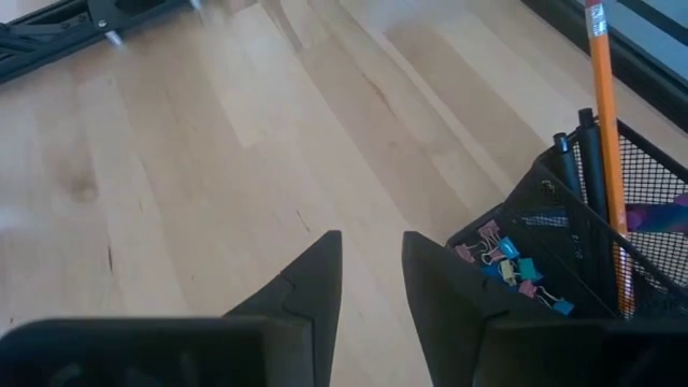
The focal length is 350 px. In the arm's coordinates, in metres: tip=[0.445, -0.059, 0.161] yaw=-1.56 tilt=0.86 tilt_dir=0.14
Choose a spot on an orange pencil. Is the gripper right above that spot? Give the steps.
Orange pencil: at (606, 140)
Where the gripper would land: (391, 324)
Offset right in the image ~ 0.119 m
Offset up in the image ~ 0.075 m
Image right, in the arm's axes = (cos(yaw), sin(yaw)) = (cos(-1.56), sin(-1.56)) = (0.011, -1.000)
Image up, in the arm's axes = (-sin(yaw), cos(yaw)) = (1.000, 0.011)
Move = offset right * image right + offset up * image up = 0.119 * (0.011, -1.000) + 0.075 * (1.000, 0.011) = (0.076, -0.118) m
Goal = tip + move = (0.445, -0.059) + (0.076, -0.118) = (0.521, -0.177) m
Length of the move = sqrt(0.076**2 + (-0.118)**2) = 0.140 m
Lined up (within 0.02 m)? 0.140 >= 0.02, so no
